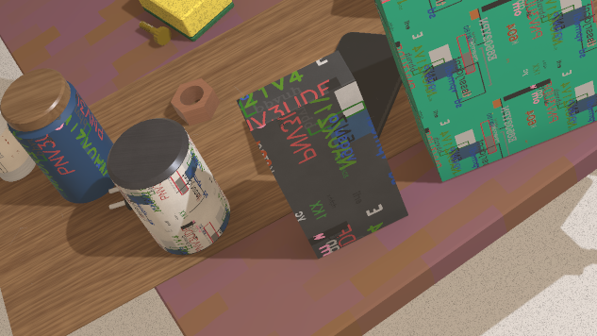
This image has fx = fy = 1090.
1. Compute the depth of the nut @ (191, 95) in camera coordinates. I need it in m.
1.069
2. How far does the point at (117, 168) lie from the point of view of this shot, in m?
0.896
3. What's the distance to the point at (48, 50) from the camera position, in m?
1.194
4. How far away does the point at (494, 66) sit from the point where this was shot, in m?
0.838
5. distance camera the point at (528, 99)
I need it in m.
0.876
